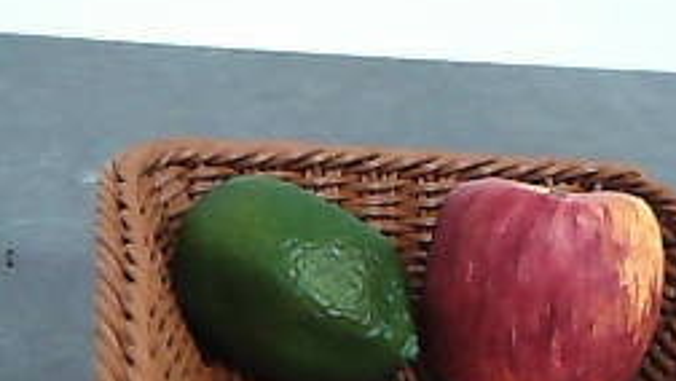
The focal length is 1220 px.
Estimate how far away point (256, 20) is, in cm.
71.2
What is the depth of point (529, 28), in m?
0.737
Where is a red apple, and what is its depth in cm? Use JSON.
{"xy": [543, 275], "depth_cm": 33.9}
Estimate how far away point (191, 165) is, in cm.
39.9
